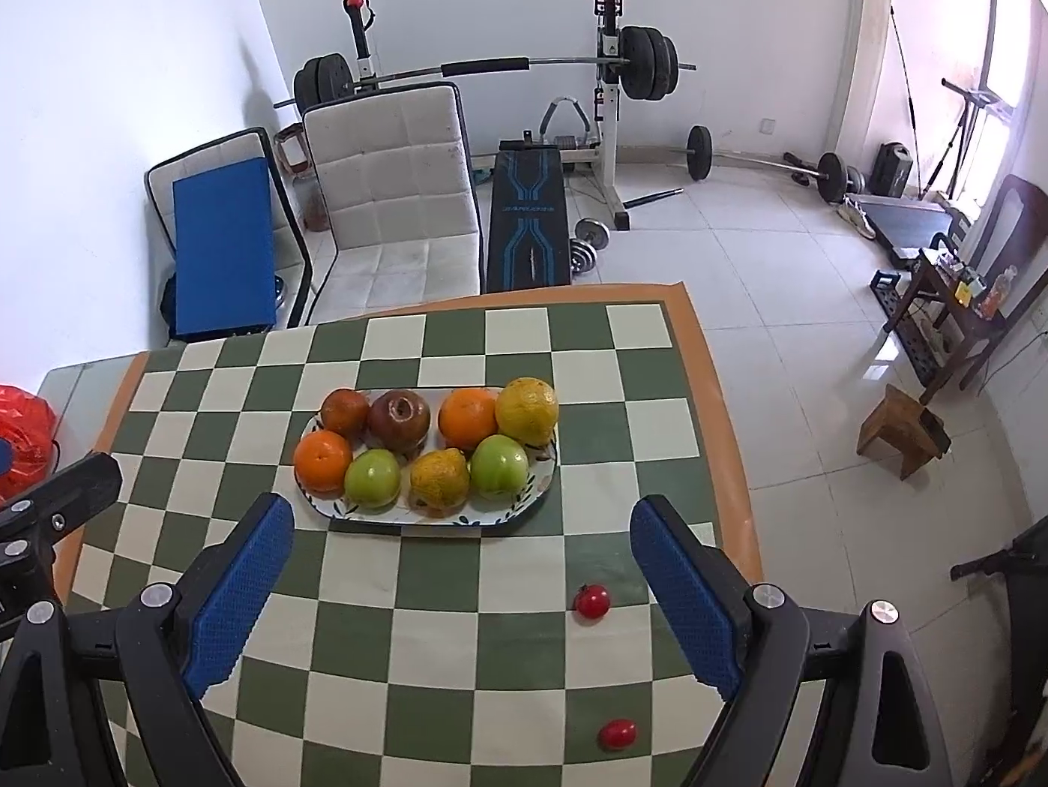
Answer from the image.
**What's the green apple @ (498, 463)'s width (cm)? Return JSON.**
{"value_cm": 5.3}

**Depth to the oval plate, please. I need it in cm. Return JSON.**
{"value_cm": 43.1}

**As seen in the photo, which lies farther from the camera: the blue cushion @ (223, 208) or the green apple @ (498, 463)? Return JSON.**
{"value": "blue cushion"}

